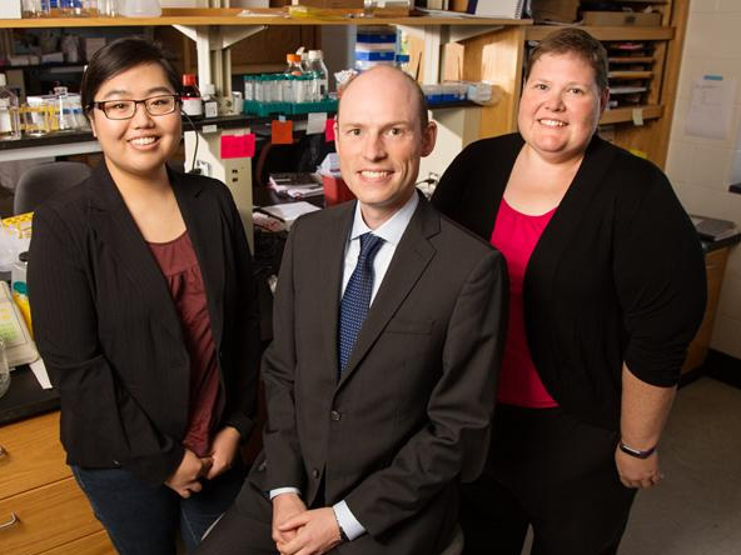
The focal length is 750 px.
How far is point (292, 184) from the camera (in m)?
3.275
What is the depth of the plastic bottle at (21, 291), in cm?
204.9
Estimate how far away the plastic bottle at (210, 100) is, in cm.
218.4
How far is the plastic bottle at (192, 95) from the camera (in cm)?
209.8
